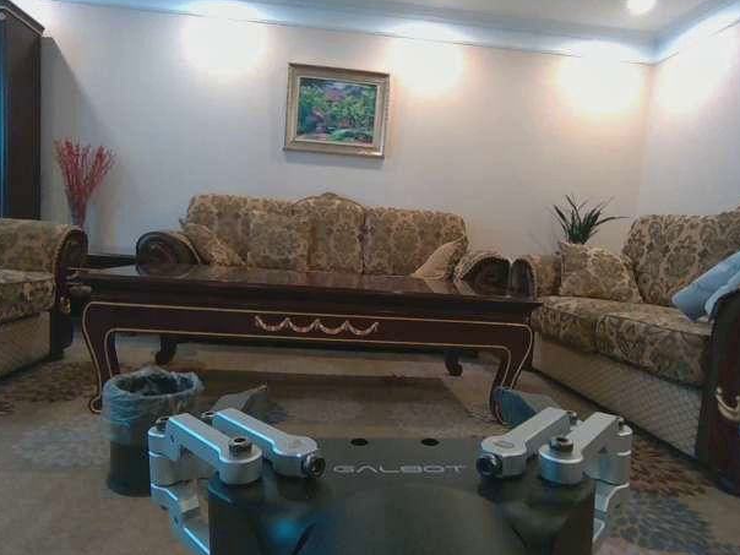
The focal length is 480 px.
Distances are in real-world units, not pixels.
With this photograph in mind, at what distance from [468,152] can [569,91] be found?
99.1 centimetres

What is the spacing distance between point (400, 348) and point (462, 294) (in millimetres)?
975

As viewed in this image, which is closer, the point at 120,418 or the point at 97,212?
the point at 120,418

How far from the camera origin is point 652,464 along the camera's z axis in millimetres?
1630

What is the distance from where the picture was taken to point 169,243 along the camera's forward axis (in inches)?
111.91

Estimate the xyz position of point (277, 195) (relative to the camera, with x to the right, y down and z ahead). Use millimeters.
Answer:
(-738, -651, 3794)

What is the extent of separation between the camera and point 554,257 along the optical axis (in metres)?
2.760

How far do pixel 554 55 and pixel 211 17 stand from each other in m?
2.745

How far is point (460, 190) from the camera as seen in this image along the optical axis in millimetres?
3955

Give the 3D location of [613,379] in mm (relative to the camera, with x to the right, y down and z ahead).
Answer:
(1024, 430, 2034)

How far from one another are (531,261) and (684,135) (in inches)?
76.36

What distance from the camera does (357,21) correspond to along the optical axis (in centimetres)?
376.6

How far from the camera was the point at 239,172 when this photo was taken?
3748 mm

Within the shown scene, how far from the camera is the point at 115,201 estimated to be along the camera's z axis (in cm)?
364.4

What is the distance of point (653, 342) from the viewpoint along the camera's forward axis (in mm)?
1745

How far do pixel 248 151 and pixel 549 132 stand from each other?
2.457 meters

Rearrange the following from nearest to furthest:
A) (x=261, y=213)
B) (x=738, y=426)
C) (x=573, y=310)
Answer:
1. (x=738, y=426)
2. (x=573, y=310)
3. (x=261, y=213)

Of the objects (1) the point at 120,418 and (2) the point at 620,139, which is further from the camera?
(2) the point at 620,139

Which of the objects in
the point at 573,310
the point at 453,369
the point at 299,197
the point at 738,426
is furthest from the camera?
the point at 299,197

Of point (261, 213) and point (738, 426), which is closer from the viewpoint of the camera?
point (738, 426)

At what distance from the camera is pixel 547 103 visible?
3986 mm

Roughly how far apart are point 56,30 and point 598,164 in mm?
4372

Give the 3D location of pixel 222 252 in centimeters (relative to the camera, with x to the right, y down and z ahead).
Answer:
(-94.6, -15.8, 304.2)
